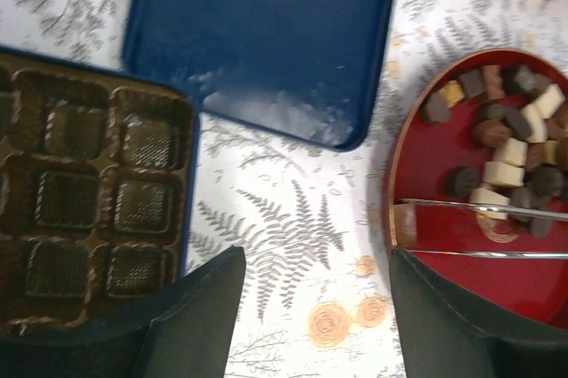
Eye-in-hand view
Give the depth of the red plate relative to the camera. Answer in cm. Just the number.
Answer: 40.1
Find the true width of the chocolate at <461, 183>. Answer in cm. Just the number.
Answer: 3.1
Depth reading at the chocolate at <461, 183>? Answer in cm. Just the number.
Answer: 33.6
